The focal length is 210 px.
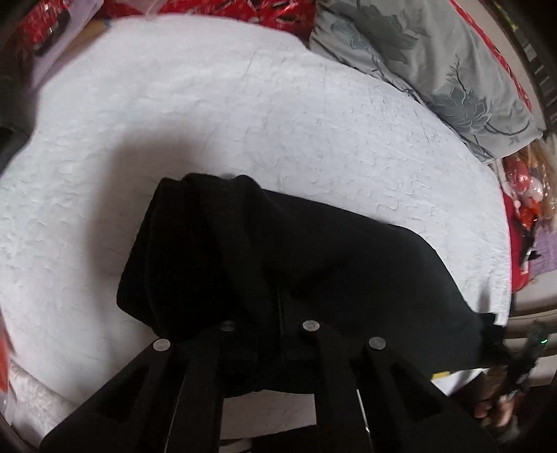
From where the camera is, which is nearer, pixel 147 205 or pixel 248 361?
pixel 248 361

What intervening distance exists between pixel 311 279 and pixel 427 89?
1.467 ft

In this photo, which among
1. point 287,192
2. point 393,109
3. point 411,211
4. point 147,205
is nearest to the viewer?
point 147,205

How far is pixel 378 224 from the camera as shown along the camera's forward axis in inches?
6.19

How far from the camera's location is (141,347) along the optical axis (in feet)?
0.365

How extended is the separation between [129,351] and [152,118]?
0.617ft

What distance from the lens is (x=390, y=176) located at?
0.198 metres

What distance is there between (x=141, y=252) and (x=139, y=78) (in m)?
0.198

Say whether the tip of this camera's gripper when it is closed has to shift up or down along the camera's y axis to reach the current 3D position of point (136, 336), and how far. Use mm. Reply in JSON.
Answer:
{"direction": "down", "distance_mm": 39}

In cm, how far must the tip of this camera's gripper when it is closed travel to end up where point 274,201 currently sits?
5.5

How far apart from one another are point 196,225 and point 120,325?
3.65 inches

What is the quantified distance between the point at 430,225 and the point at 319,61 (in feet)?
0.872

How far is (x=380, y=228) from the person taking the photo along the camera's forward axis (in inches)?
6.10

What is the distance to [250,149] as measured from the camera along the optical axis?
16.4 centimetres

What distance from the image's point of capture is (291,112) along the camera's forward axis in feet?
0.610

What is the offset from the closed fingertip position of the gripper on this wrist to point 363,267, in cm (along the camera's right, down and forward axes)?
(6.6, -0.8, 0.7)

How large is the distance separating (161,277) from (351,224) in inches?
5.13

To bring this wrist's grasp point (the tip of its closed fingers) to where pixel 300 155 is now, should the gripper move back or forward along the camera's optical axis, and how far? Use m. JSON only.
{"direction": "forward", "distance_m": 0.043}

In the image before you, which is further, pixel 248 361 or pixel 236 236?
pixel 236 236

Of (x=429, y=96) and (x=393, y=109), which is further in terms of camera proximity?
(x=429, y=96)

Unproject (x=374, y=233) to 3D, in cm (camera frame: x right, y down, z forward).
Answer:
(8.1, 0.3, 15.0)

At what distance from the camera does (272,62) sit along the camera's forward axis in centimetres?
20.6

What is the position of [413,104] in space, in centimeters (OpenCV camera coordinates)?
(26.7, -23.0, 28.1)

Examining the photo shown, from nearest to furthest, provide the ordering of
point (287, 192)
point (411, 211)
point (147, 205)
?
point (147, 205)
point (287, 192)
point (411, 211)

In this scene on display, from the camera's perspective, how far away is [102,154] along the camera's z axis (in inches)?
5.25

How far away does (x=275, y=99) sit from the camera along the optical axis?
187mm

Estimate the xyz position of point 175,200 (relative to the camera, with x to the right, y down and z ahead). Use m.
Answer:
(-0.055, -0.017, 0.117)
